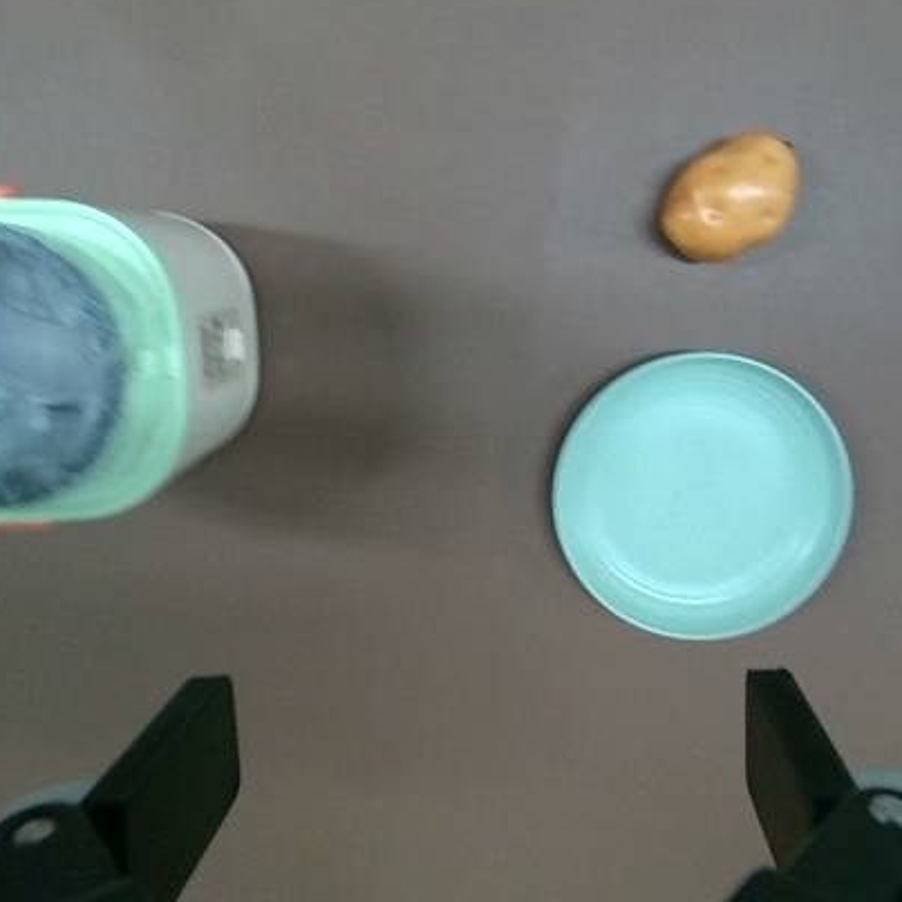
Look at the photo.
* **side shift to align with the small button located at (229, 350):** 183 millimeters to the left
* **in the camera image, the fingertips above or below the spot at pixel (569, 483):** below
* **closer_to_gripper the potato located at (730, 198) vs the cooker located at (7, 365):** the cooker
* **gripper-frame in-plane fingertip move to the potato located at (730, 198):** 114 millimeters to the right, 107 millimeters up
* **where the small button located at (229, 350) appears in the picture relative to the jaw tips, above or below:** above
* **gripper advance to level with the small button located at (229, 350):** 354 millimeters
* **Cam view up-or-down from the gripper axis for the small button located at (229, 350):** up
